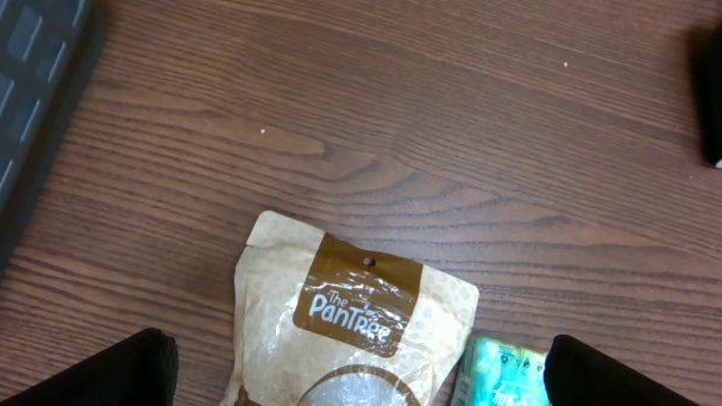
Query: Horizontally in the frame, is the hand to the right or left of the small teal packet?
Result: Left.
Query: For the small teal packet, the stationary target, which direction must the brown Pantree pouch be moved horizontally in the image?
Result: Right.
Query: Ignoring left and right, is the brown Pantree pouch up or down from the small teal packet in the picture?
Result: Up.
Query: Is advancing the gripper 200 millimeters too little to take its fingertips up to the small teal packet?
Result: No.
